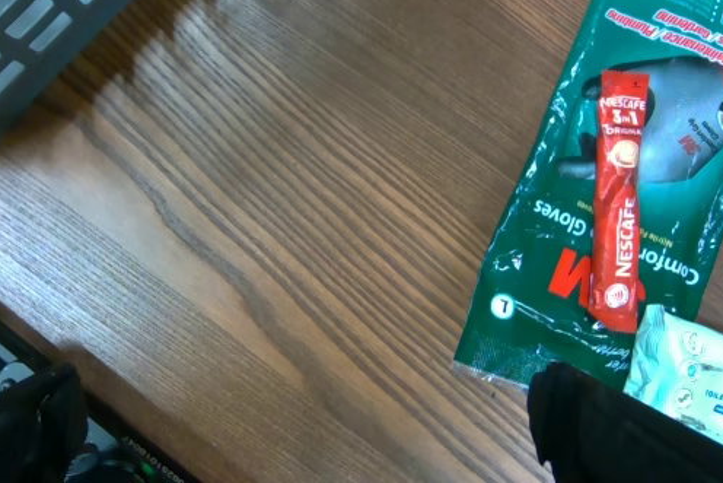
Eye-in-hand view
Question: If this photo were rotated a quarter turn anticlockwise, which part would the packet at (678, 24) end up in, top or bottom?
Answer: top

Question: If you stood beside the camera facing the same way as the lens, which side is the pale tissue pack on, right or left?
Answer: right

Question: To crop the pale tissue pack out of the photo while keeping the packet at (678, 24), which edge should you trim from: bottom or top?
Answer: bottom

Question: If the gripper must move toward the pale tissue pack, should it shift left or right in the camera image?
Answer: right

